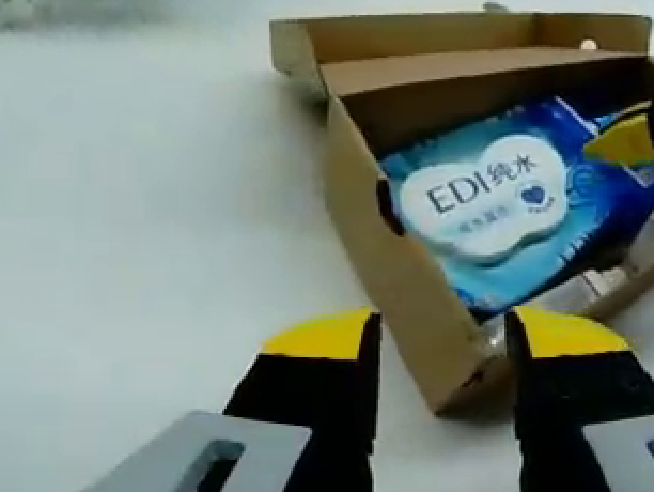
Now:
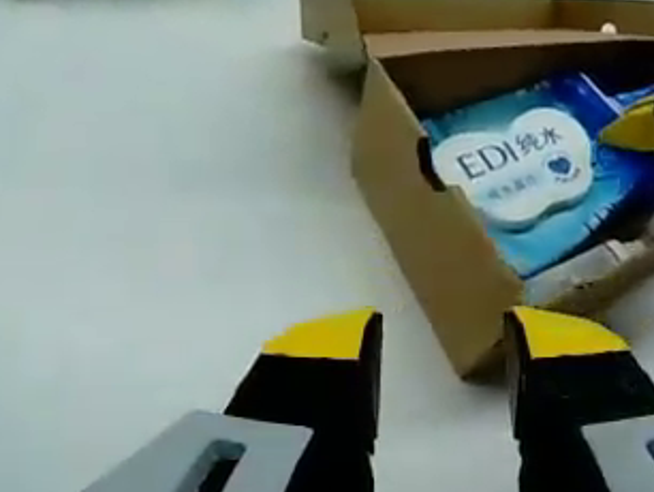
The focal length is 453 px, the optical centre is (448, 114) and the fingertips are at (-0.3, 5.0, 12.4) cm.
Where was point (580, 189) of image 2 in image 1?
[554, 218]
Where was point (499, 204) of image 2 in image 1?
[469, 238]
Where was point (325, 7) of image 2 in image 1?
[291, 38]
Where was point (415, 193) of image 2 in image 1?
[379, 234]
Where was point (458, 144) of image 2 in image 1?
[427, 177]
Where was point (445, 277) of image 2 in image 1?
[412, 318]
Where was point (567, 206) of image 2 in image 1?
[541, 237]
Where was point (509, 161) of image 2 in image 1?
[480, 193]
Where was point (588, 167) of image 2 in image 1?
[563, 195]
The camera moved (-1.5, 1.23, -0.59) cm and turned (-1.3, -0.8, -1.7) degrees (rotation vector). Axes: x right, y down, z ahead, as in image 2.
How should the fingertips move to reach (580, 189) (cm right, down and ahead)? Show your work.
Same point in image 1: (554, 218)
Lens distortion: small
Without the rotation = (554, 218) rotated by (1.3, 0.8, 1.7) degrees = (557, 211)
Shift in x = 557 - 580 = -23 px
Pixels from centre = 557 - 448 = 109 px
Depth = (focal length · move right - pixels from centre · move ahead) / shift = (453 · (-1.5) - 109 · (-0.59)) / (-23) = (-679.5 - (-64.31)) / (-23) = -615.19 / (-23) = 26.7 cm
Right of the camera ≈ 8.1 cm
Down from the camera ≈ 4.6 cm
Offset = (right, down, depth) - fingertips = (8.1, 4.6, 26.7) - (-0.3, 5.0, 12.4) = (8.4, -0.4, 14.3) cm
Is that point where the fingertips would close? no
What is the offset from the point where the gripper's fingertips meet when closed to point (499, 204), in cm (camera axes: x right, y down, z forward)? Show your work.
Same point in image 1: (469, 238)
Lens distortion: small
Without the rotation = (469, 238) rotated by (1.3, 0.8, 1.7) degrees = (472, 228)
Shift in x = 472 - 499 = -27 px
Pixels from centre = 472 - 448 = 24 px
Depth = (focal length · move right - pixels from centre · move ahead) / shift = (453 · (-1.5) - 24 · (-0.59)) / (-27) = (-679.5 - (-14.16)) / (-27) = -665.34 / (-27) = 24.6 cm
Right of the camera = (x - centre x) · depth / focal length = (499 - 448) · 24.6 / 453 = 2.8 cm
Down from the camera = (y - centre y) · depth / focal length = (204 - 114) · 24.6 / 453 = 4.9 cm
Offset = (right, down, depth) - fingertips = (2.8, 4.9, 24.6) - (-0.3, 5.0, 12.4) = (3.1, -0.1, 12.2) cm
Is that point where the fingertips would close? no
